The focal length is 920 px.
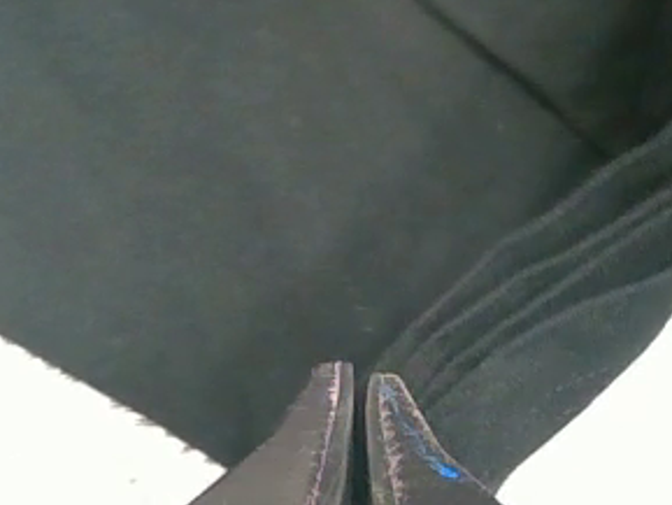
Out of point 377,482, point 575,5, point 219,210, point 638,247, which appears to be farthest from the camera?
point 575,5

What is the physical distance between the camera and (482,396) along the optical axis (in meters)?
0.180

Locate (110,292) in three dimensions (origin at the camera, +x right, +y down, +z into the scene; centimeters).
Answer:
(-4.8, 0.8, 19.5)

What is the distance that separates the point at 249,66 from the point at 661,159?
91 millimetres

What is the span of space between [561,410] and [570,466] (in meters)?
0.045

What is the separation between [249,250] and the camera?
0.204m

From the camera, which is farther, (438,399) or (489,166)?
(489,166)

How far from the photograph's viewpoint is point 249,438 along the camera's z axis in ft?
0.664

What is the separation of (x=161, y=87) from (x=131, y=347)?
0.056 meters

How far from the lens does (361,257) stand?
0.211 m

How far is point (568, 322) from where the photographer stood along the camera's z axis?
175 mm

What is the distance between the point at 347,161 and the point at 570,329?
6.5 centimetres

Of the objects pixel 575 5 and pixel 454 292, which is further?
pixel 575 5

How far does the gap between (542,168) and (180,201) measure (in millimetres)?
88

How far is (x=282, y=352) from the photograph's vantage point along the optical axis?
205 mm

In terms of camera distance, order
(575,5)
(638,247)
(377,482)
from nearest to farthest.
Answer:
(377,482), (638,247), (575,5)

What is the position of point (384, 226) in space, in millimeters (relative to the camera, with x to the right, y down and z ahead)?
(11, -6, 213)

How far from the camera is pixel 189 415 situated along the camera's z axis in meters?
0.199

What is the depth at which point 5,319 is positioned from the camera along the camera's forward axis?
189 mm

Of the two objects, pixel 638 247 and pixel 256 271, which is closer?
pixel 638 247

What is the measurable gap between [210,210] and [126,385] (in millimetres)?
42

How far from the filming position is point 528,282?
0.176 meters

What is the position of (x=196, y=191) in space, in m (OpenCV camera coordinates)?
(-0.030, -0.013, 0.201)
